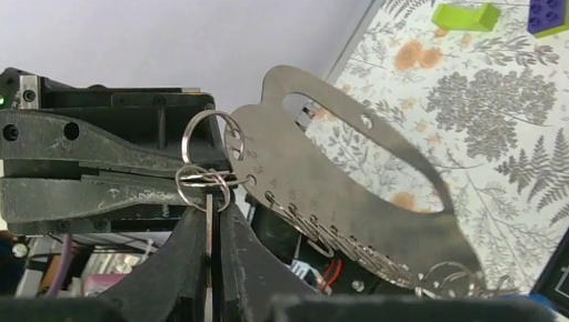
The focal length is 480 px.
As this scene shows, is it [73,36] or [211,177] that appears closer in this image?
[211,177]

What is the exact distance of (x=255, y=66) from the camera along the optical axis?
0.848 m

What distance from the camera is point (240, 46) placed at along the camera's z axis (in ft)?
2.688

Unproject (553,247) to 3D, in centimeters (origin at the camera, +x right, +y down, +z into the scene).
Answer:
(23.5, 7.6, 46.0)

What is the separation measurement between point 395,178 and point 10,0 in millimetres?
590

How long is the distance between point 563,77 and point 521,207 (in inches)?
5.31

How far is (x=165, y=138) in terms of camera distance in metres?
0.212

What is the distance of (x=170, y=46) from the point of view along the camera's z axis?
77.0cm

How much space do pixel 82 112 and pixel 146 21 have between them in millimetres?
575

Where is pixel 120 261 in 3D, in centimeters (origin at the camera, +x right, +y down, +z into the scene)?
(-32.6, 20.0, 92.2)

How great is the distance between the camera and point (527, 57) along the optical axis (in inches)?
21.50

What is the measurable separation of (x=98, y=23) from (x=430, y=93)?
0.491 meters

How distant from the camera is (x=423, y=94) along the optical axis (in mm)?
639

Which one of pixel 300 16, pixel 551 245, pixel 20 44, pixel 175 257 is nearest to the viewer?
pixel 175 257

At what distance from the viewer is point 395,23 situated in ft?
2.402

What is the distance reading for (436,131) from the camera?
605 mm

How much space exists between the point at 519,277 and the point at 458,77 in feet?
0.812

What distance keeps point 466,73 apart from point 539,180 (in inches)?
6.52

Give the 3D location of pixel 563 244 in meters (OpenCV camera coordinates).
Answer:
(0.230, 0.070, 0.434)

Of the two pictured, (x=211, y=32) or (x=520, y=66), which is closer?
(x=520, y=66)

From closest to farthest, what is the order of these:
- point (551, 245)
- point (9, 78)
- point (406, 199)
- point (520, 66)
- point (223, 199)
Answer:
point (223, 199) < point (9, 78) < point (551, 245) < point (520, 66) < point (406, 199)

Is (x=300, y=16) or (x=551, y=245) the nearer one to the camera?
(x=551, y=245)

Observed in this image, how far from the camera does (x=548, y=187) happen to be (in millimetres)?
481
